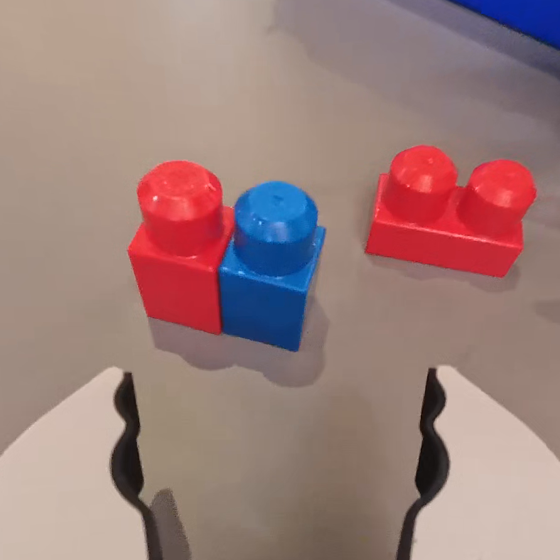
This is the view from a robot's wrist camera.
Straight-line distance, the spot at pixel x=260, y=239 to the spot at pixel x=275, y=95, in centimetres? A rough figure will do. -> approximately 17 cm
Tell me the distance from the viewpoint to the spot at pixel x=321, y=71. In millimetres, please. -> approximately 324 mm
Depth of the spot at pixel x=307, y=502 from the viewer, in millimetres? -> approximately 161 mm
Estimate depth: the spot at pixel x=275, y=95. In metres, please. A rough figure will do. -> approximately 0.31 m
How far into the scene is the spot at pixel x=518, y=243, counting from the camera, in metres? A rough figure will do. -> approximately 0.22 m
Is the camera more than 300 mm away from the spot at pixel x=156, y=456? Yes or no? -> no
